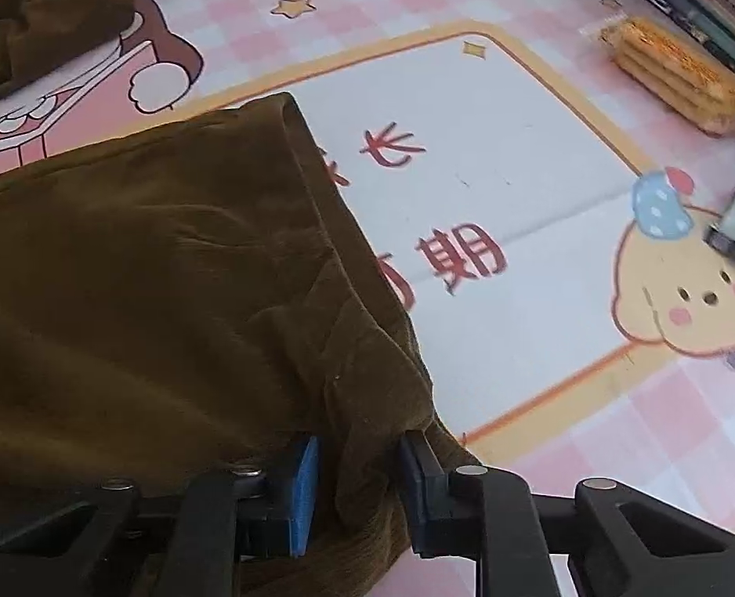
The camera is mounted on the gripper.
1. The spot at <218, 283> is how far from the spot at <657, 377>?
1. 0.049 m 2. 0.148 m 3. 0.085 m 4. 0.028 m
2.
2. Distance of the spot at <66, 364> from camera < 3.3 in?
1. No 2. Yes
1.
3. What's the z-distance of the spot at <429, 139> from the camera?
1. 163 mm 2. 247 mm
2.
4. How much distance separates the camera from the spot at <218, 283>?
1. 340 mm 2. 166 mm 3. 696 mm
2.
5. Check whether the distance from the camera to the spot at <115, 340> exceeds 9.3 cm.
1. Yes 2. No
1.
